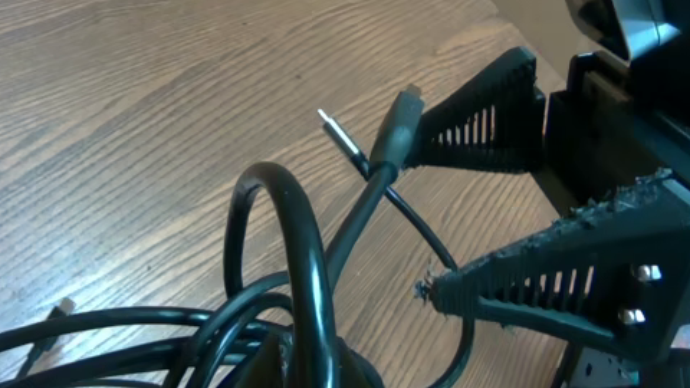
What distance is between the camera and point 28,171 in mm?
334

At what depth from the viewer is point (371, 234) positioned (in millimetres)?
473

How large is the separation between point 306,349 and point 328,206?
1.267ft

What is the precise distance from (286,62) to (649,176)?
43.1cm

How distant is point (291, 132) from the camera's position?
1.576 ft

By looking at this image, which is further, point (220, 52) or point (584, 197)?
point (220, 52)

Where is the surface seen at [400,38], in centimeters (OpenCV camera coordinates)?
(7.6, -21.8, 65.7)

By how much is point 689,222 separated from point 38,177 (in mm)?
384

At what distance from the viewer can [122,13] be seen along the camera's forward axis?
44.2cm

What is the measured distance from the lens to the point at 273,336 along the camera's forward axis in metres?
0.086

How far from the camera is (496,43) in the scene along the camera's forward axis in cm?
78.8

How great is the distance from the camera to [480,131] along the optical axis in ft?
0.794

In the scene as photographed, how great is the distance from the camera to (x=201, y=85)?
0.451 meters

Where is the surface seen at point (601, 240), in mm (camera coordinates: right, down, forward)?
(75, 14, 142)

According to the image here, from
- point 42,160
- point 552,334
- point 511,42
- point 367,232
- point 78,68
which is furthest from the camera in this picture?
point 511,42

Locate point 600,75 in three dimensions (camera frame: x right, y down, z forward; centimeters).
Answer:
(11.2, -5.2, 21.2)

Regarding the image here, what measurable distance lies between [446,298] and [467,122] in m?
0.109

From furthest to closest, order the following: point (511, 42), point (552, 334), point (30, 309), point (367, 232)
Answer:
point (511, 42) > point (367, 232) > point (30, 309) > point (552, 334)

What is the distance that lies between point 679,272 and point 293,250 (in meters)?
0.121

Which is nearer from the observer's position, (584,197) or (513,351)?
(584,197)

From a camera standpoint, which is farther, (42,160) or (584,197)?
(42,160)

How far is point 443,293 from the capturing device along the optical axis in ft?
0.527
